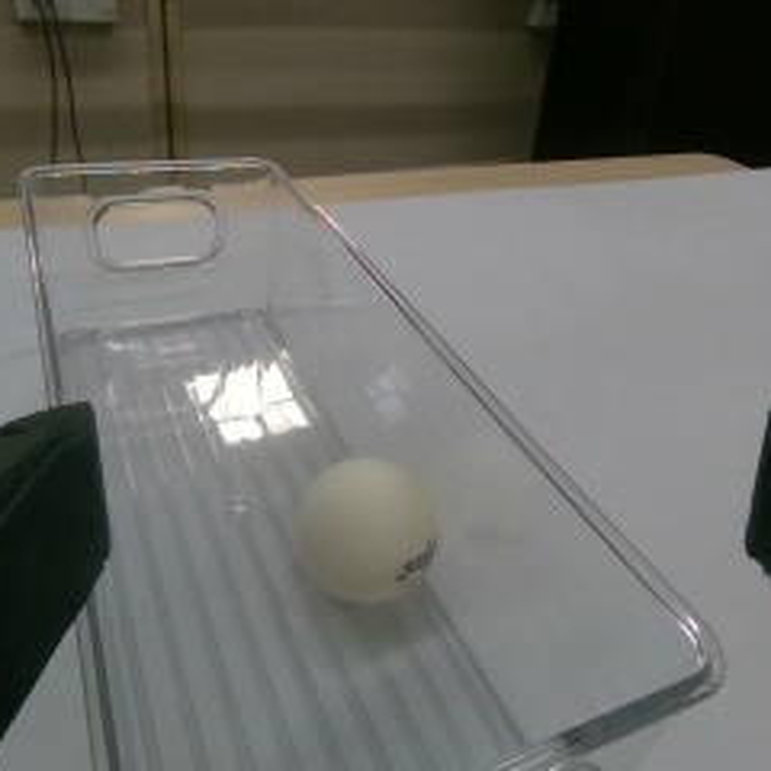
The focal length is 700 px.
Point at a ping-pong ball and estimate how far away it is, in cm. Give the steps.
Position in the image: (367, 515)
Edge pixels: (366, 460), (366, 602)
Apparent span = 602 - 460 = 142 px
Real span: about 3.8 cm
Distance = focal length * real span / apparent span = 700 * 3.8 / 142 = 18.7 cm
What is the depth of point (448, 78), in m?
1.645
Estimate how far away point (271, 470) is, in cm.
24.9
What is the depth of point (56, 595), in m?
0.076
